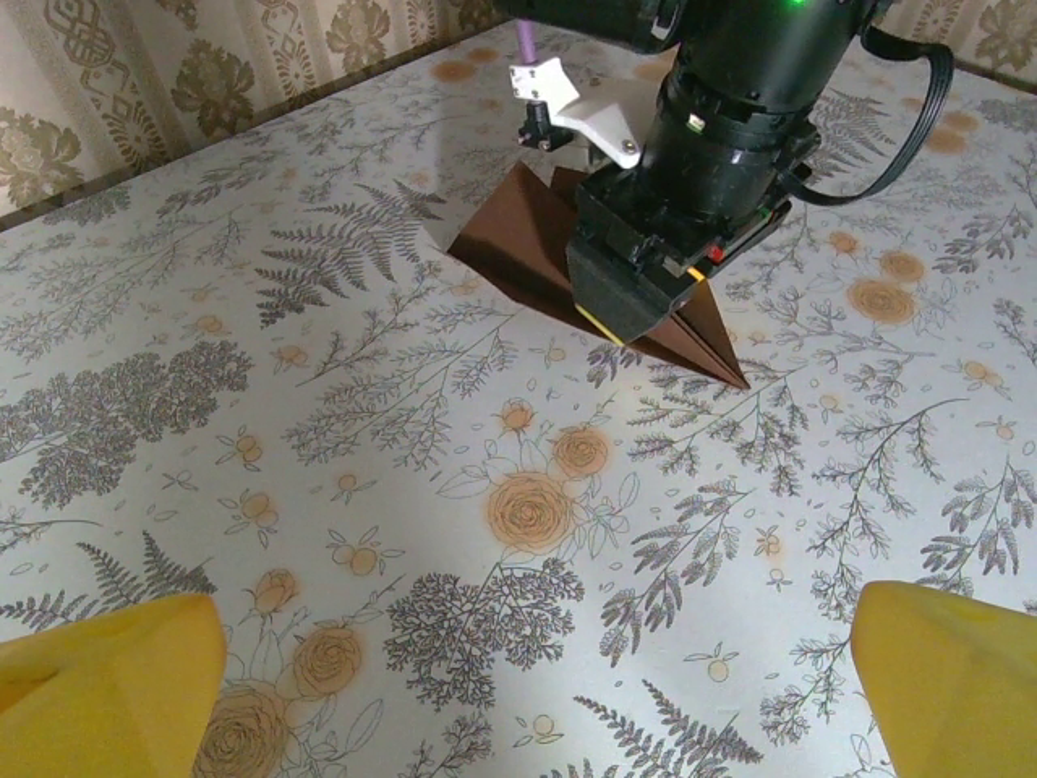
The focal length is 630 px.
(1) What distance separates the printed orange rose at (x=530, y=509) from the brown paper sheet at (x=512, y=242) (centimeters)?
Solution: 17.4
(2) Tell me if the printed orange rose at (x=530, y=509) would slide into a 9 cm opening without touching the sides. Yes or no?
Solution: Yes.
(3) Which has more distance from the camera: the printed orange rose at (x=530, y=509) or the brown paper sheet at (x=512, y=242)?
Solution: brown paper sheet
